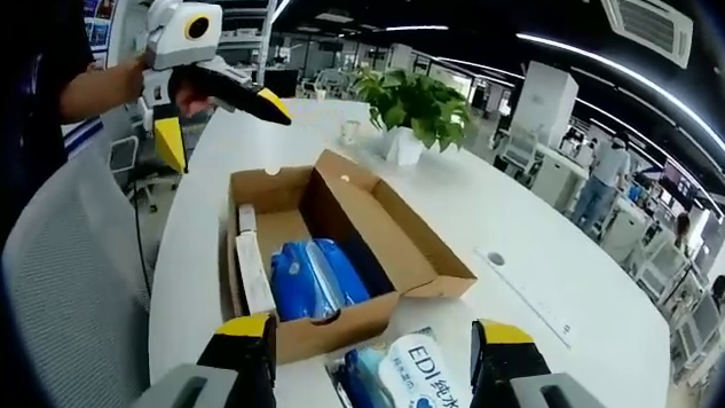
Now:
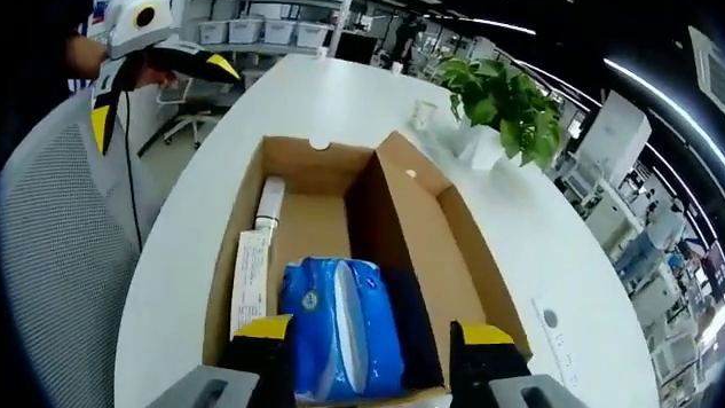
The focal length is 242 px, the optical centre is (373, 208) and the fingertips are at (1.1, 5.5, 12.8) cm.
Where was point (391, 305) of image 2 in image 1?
[349, 259]
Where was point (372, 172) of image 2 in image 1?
[316, 183]
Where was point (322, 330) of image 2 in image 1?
[306, 282]
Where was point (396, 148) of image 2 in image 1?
[329, 161]
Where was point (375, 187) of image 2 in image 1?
[320, 194]
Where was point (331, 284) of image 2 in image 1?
[305, 254]
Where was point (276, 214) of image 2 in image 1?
[254, 227]
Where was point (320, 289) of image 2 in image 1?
[299, 259]
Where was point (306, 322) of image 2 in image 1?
[295, 282]
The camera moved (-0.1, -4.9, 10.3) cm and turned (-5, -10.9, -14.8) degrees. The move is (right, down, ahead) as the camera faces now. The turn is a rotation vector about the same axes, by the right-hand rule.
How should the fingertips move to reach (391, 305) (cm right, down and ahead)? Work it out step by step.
Match in image 1: (349, 259)
Lens distortion: too large to triangulate
Depth ≈ 19.9 cm
Right of the camera ≈ 1.6 cm
Down from the camera ≈ 8.5 cm
Offset = (right, down, depth) - fingertips = (1.6, 8.5, 19.9) - (1.1, 5.5, 12.8) = (0.5, 3.0, 7.1) cm
Between the fingers? no
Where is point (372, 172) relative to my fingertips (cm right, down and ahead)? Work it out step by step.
Match in image 1: (316, 183)
Lens distortion: too large to triangulate
Depth ≈ 31.4 cm
Right of the camera = (x - centre x) × depth / focal length = (372 - 373) × 31.4 / 242 = -0.1 cm
Down from the camera = (y - centre y) × depth / focal length = (172 - 208) × 31.4 / 242 = -4.7 cm
Offset = (right, down, depth) - fingertips = (-0.1, -4.7, 31.4) - (1.1, 5.5, 12.8) = (-1.2, -10.2, 18.6) cm
Between the fingers? no
